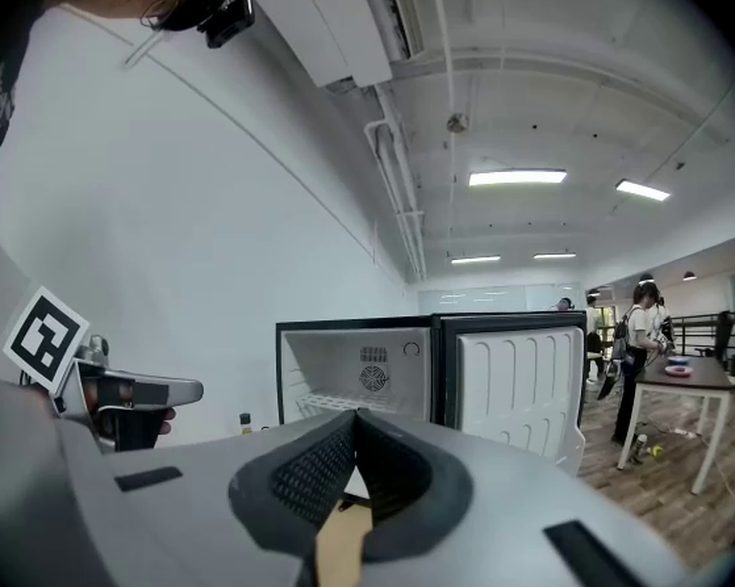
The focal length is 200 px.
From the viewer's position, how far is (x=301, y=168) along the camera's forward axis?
106.6 cm

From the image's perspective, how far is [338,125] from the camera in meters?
1.571

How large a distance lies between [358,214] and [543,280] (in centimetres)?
457.2

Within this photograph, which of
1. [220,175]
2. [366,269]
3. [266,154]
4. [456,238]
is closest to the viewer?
[220,175]

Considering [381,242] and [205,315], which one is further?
[381,242]

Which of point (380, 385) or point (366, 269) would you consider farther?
point (366, 269)

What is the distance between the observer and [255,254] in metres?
0.739

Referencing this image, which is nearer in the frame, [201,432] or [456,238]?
[201,432]

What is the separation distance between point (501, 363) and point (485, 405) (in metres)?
0.077

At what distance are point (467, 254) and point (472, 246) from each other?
0.688ft

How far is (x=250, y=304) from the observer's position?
695 mm

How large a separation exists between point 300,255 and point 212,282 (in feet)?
1.722

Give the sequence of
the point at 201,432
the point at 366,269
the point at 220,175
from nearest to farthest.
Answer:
the point at 201,432 < the point at 220,175 < the point at 366,269

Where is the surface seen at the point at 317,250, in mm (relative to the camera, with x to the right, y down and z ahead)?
(-307, -271, 1197)

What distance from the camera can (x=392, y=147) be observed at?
1.528m

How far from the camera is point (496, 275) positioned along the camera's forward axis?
4131mm

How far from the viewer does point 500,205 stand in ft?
9.686

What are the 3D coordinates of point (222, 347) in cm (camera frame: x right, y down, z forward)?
(-48.6, 17.5, 55.9)

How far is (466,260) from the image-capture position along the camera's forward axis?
163.94 inches

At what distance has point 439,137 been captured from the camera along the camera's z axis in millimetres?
1982

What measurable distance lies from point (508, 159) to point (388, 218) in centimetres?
180.9

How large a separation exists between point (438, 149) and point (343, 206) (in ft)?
5.371

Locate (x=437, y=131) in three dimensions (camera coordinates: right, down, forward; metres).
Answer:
(0.812, -1.892, 1.920)
